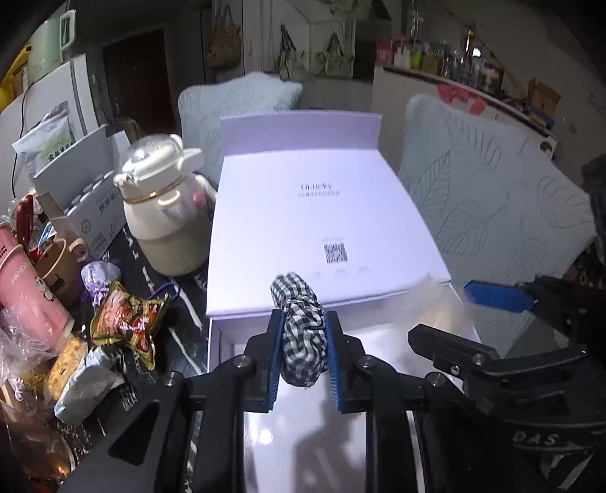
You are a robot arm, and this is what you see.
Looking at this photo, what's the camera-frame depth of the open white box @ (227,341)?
Around 7.4 inches.
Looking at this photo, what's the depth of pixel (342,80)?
Around 59.4 inches.
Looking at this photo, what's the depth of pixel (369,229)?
Around 8.6 inches.
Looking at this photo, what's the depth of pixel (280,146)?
Around 11.3 inches.
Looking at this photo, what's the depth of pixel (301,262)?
Around 7.7 inches.
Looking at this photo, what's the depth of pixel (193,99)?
Around 17.3 inches.
